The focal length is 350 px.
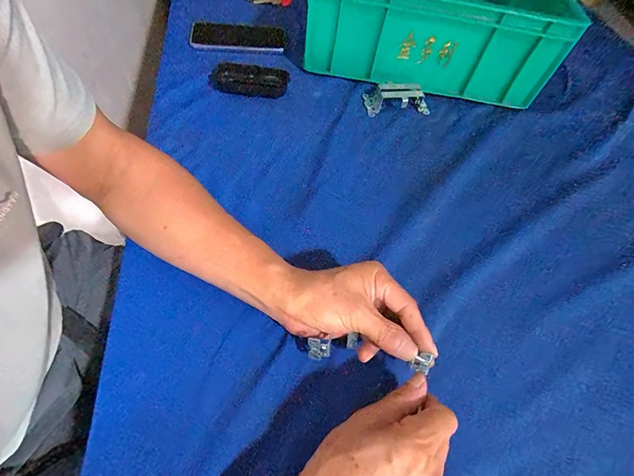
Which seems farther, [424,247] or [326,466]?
[424,247]

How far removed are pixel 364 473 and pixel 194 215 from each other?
0.842 ft

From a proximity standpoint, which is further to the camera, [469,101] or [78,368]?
[469,101]

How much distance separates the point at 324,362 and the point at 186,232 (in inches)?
7.13

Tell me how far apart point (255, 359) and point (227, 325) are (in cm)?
4.4

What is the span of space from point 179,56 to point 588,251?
2.274 ft

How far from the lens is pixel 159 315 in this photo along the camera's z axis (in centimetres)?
35.3

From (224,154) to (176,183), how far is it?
28.3 centimetres

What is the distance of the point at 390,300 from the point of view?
0.305 meters

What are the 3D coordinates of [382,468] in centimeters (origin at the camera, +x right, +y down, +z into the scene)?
(4.3, 15.0, 22.9)

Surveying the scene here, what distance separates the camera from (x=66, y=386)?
0.368 meters

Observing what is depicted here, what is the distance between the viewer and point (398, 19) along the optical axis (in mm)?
529

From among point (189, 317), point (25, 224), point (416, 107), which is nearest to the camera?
point (25, 224)

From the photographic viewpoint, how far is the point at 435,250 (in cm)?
60.2

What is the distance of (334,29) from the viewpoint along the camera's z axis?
0.543m

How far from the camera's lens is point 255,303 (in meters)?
0.331

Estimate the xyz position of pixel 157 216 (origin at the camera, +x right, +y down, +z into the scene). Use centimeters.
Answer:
(-15.5, -2.1, 33.9)

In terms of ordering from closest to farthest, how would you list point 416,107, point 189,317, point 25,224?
point 25,224 < point 189,317 < point 416,107

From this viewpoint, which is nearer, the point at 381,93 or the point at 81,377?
the point at 81,377

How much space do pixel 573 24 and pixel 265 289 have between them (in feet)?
1.828

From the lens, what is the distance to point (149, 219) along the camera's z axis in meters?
0.338

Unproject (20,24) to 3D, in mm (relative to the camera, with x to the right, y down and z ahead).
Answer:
(-205, -148, 241)

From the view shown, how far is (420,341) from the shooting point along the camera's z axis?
11.56 inches
